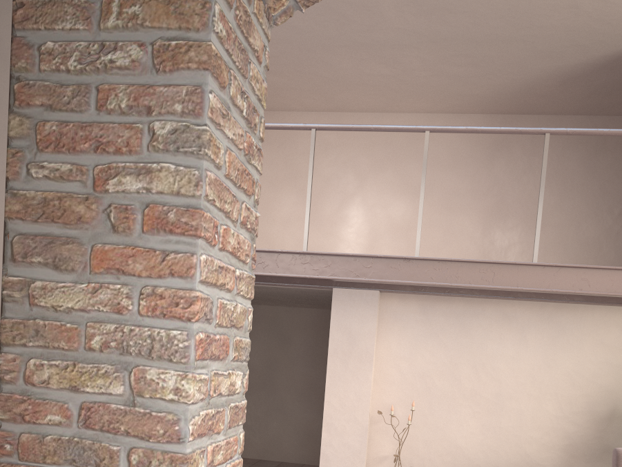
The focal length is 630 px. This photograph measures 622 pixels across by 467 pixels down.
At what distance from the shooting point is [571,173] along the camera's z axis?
7248mm

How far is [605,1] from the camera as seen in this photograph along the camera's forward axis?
208 inches

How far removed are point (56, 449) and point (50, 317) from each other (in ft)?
0.88

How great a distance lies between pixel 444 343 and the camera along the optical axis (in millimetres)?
5368

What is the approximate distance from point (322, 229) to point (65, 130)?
6.34 metres

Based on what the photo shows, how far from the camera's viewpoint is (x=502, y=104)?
727 centimetres

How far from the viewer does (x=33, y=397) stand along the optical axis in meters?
1.25

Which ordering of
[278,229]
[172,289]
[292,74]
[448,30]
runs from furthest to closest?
[278,229]
[292,74]
[448,30]
[172,289]

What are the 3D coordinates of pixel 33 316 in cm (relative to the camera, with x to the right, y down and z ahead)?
(-57, 17, 129)

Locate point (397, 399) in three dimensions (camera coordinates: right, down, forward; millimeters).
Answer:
(767, 1427, 5342)

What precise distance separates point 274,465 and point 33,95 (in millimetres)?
6816

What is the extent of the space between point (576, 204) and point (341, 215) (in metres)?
2.61

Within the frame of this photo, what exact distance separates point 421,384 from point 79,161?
176 inches

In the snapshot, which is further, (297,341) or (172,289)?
(297,341)

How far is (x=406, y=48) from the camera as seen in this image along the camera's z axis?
6.28 metres

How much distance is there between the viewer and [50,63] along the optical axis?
1367mm

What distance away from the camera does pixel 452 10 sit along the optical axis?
561 cm

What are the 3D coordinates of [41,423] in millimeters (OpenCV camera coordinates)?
(-552, 377, 1233)

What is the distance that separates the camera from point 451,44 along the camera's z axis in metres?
6.14

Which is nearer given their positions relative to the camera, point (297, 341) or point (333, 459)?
point (333, 459)

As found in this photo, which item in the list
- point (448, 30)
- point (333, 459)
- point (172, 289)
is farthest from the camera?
point (448, 30)

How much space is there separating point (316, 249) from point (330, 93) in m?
1.66

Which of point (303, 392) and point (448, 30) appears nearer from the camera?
point (448, 30)
